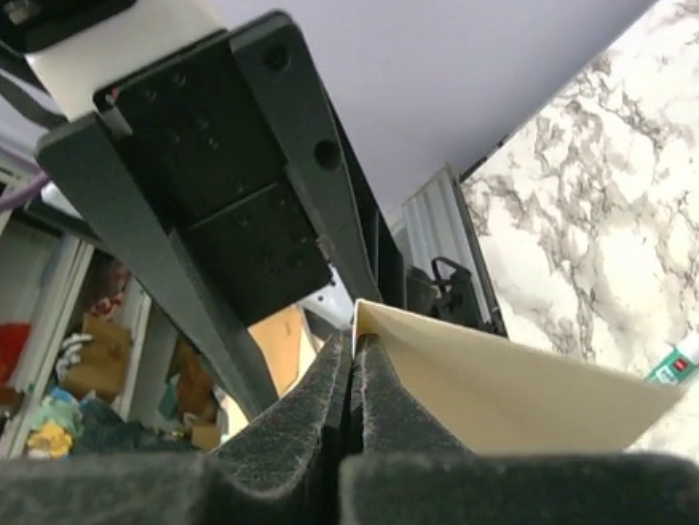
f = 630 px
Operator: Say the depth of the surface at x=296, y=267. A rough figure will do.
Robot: 23 centimeters
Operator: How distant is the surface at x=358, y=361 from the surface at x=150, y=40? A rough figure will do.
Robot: 13 centimeters
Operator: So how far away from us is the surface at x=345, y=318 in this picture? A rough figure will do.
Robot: 60 centimeters
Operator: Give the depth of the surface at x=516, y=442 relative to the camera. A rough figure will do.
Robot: 16 centimeters
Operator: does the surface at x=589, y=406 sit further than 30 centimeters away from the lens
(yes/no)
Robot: no
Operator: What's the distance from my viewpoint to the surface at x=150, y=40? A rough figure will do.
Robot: 19 centimeters
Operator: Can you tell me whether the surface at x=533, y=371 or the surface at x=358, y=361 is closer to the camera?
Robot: the surface at x=358, y=361
